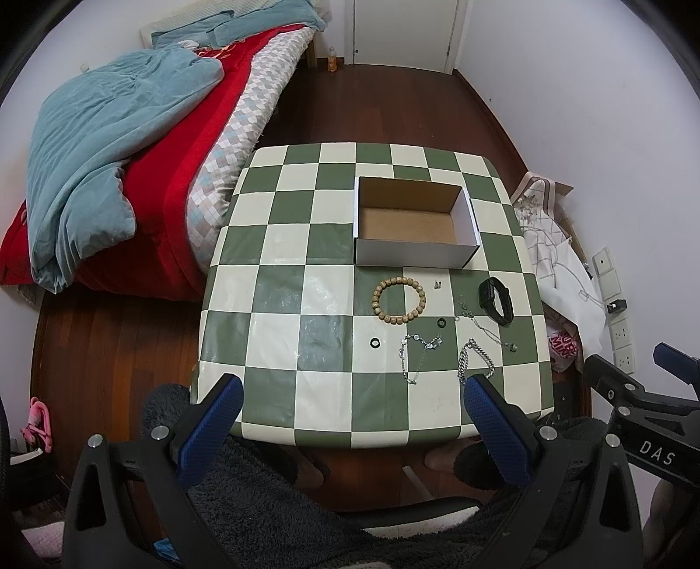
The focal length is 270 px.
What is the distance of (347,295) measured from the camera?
38.9cm

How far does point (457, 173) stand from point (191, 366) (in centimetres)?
95.9

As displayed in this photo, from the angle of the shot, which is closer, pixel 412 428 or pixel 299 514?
pixel 299 514

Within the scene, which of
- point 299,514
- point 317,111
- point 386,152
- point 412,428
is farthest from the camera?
point 317,111

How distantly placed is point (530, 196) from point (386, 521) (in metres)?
0.980

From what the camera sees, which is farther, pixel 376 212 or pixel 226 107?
pixel 226 107

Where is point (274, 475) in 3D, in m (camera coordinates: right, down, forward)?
(-0.105, 0.240, 0.292)

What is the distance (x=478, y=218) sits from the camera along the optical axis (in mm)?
452

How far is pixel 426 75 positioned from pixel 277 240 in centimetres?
222.2

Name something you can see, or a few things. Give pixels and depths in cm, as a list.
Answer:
- checkered table [280,245]: 42.0 cm

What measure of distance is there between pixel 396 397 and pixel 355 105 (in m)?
1.638

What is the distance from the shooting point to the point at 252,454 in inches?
12.61

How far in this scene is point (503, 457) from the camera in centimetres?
7.0

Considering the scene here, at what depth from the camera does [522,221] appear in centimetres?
74.5

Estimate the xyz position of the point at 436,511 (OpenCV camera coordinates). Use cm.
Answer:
(12.9, 32.8, 29.9)

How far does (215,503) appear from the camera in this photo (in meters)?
0.209

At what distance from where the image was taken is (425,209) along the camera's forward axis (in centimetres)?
44.7

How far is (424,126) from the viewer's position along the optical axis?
126.3 cm
